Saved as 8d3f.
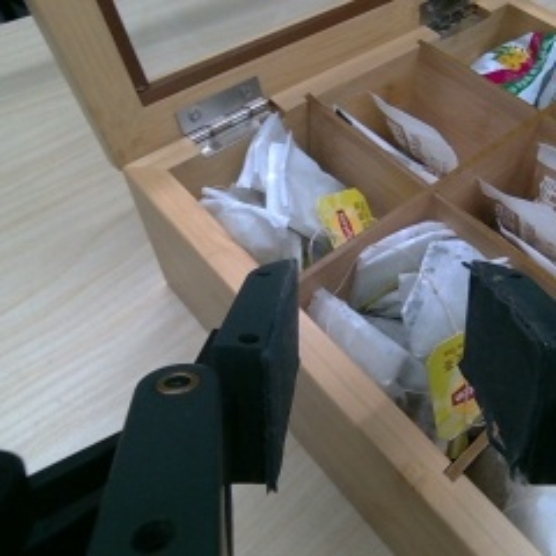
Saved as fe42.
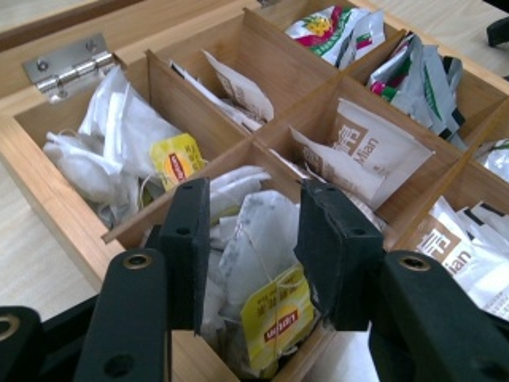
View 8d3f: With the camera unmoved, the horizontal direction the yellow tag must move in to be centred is left.
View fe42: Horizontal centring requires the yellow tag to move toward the right.
